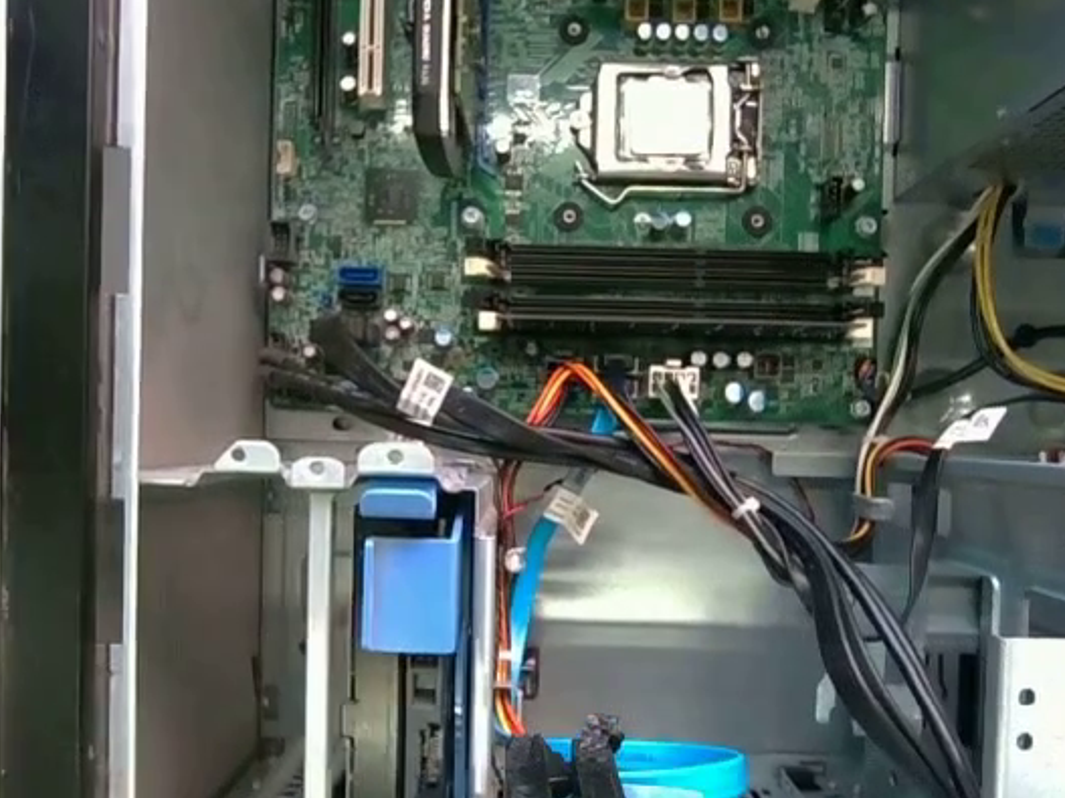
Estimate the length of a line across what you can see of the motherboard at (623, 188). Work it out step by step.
Physical span ≈ 24.2 cm
Endpoints: (274, 179), (880, 196)
Span in pixels = √((880 - 274)² + (196 - 179)²) = 606 px
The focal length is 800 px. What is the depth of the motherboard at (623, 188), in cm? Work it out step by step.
Distance from the camera = focal length × physical span / span in pixels = 800 × 24.2 / 606 = 31.9 cm
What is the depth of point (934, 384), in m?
0.323
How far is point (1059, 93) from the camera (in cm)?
22.5
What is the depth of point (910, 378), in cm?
31.2
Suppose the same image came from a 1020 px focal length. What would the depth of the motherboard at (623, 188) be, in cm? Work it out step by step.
Distance from the camera = focal length × physical span / span in pixels = 1020 × 24.2 / 606 = 40.7 cm
